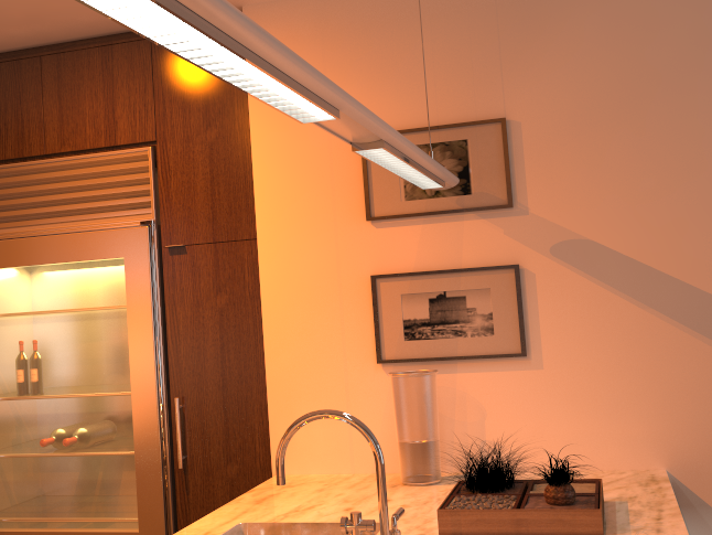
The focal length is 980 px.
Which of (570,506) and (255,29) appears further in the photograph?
(570,506)

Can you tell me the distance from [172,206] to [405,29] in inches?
41.8

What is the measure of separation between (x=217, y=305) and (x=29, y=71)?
1.21m

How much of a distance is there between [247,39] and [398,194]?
2083 millimetres

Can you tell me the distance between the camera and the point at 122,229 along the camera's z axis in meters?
3.61

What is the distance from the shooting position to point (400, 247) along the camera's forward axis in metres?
3.34

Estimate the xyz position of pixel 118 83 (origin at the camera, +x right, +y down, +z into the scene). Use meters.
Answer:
(-0.90, -0.70, 3.65)

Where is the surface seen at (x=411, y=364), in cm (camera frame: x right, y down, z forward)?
(19, 33, 332)

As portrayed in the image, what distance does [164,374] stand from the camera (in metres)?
3.59

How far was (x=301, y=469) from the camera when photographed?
3410mm

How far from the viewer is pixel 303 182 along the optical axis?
3427mm

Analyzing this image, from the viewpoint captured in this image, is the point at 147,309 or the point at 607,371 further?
the point at 147,309

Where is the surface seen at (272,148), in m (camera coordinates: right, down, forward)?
(-0.30, -0.42, 3.46)

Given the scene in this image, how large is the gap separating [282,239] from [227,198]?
0.28 m

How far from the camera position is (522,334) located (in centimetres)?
322

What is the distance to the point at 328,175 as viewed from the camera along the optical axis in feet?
11.2

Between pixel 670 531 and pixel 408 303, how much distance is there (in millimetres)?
1213

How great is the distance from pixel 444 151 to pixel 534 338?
68 centimetres

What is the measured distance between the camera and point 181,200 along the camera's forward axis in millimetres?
3580

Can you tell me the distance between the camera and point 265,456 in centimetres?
348

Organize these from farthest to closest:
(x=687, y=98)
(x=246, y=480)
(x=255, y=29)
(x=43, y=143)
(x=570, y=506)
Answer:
(x=43, y=143) > (x=246, y=480) > (x=687, y=98) > (x=570, y=506) > (x=255, y=29)

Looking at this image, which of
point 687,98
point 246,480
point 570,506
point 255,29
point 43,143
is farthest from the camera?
point 43,143

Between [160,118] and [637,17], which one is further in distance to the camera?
[160,118]
